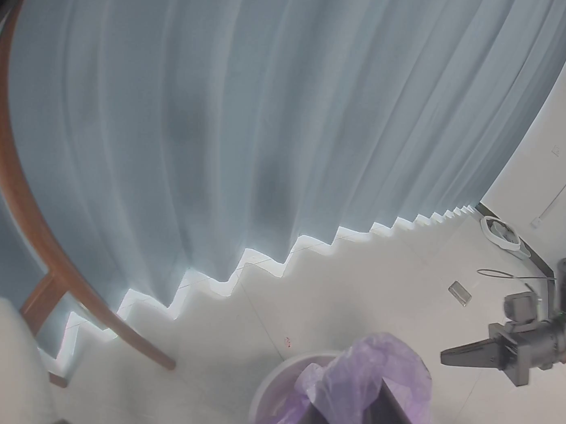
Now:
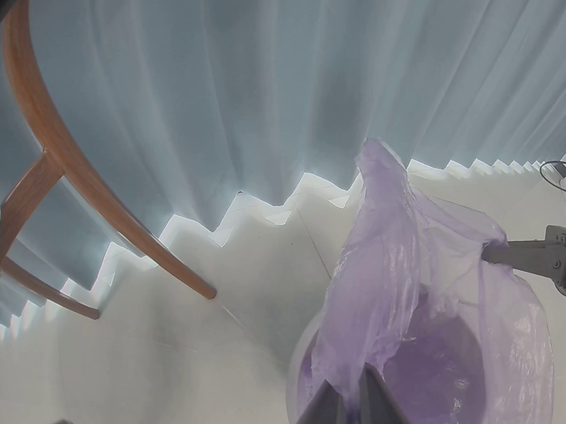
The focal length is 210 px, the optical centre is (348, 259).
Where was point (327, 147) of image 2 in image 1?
[264, 228]
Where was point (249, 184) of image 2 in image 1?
[198, 264]
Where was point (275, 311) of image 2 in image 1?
[229, 377]
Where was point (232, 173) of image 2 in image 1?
[182, 255]
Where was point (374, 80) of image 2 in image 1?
[299, 178]
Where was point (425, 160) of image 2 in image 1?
[351, 227]
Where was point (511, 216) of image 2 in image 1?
[433, 264]
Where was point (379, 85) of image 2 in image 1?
[304, 181]
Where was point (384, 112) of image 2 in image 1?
[311, 196]
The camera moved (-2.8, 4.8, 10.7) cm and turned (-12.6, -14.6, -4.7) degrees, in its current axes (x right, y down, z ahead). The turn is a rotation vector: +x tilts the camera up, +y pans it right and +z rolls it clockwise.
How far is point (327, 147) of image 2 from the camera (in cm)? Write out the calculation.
Same point in image 1: (264, 228)
Lens distortion: too large to triangulate
Depth ≈ 48.8 cm
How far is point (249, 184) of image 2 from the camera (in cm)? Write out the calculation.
Same point in image 1: (198, 264)
Lens distortion: too large to triangulate
Depth ≈ 47.3 cm
